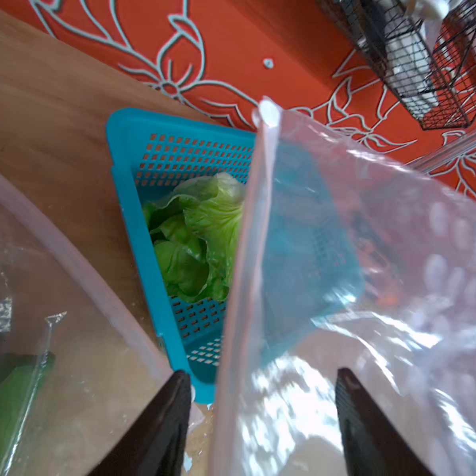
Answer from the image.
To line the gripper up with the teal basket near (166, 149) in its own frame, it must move three centimetres up.
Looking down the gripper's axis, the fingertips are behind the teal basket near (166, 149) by twenty-five centimetres.
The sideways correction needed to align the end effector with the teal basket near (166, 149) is eleven centimetres left.
